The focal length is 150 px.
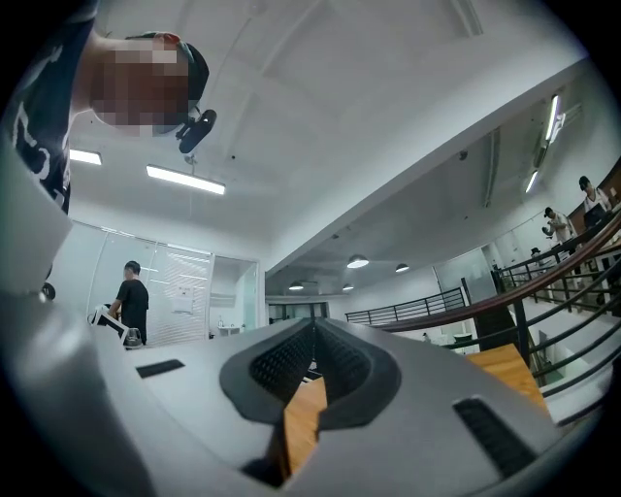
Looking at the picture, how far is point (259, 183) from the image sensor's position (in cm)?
283.1

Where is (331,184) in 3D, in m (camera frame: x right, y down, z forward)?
(0.258, -0.848, 1.839)

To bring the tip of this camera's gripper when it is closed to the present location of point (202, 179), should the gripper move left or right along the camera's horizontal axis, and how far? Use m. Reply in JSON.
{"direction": "left", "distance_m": 1.548}

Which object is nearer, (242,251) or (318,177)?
(318,177)

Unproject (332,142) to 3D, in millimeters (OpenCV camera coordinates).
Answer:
(322, -1677, 2000)

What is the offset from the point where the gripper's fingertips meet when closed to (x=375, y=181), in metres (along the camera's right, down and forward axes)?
(0.622, -0.707, 1.166)

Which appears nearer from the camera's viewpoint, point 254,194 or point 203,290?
point 203,290

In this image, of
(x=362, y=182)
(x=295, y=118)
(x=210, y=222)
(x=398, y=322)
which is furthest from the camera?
(x=210, y=222)

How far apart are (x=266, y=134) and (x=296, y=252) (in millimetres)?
2025

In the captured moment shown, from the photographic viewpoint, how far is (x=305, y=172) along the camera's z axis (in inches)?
99.10

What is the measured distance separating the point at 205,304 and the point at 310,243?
83.66 inches

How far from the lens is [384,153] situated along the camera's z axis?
122.9 cm

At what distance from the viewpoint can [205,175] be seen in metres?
2.408

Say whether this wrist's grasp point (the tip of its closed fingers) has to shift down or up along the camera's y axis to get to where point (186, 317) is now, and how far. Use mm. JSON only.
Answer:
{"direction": "down", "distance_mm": 1107}

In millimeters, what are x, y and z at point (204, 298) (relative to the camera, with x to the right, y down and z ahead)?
(-1885, 864, 2181)

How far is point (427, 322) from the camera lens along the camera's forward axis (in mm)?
786

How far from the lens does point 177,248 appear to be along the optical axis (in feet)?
7.241

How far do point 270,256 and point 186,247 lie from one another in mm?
1732

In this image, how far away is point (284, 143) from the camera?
217.0 cm

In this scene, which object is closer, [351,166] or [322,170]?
[351,166]

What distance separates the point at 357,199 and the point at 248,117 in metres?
2.091

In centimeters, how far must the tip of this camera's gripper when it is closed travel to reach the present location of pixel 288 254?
234.7

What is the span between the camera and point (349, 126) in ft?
5.632

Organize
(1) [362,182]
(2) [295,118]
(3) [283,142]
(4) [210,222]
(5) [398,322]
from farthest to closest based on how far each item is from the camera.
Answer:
(4) [210,222] → (3) [283,142] → (2) [295,118] → (1) [362,182] → (5) [398,322]

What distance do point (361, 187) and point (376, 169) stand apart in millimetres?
242

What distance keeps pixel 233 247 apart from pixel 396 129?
10.954ft

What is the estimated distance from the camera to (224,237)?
9.612ft
